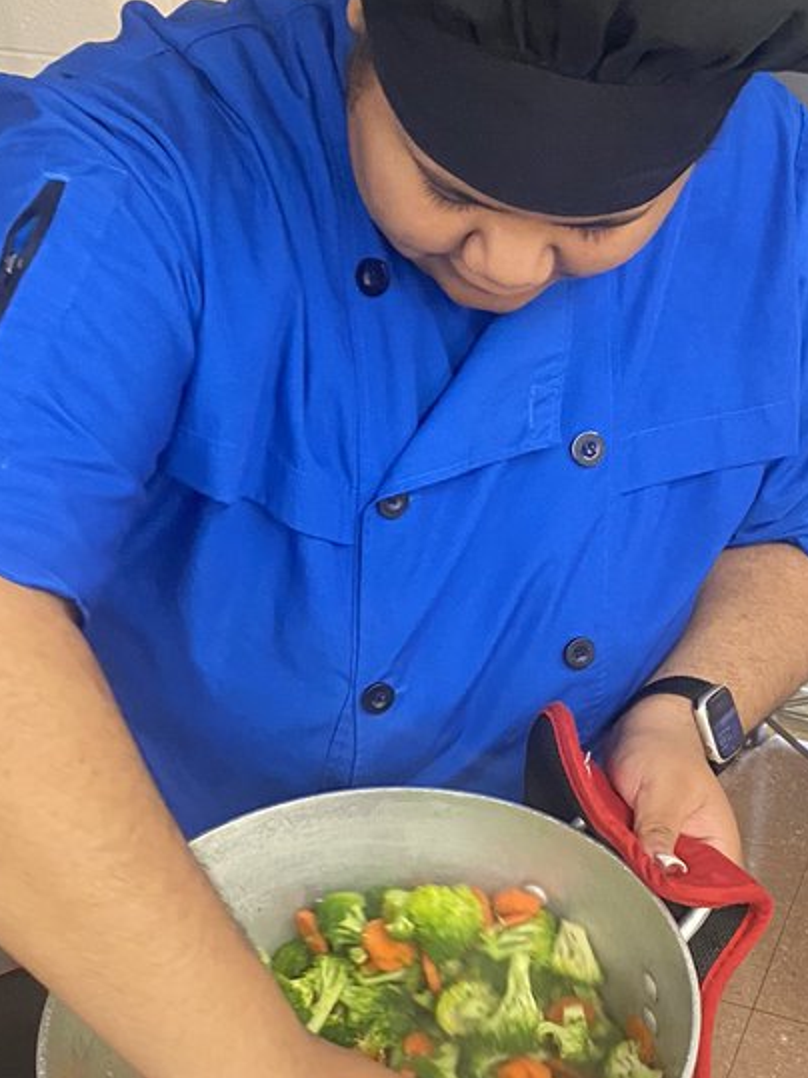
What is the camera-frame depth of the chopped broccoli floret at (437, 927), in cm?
79.8
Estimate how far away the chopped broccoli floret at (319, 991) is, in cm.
81.0
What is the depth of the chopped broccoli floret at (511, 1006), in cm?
78.2
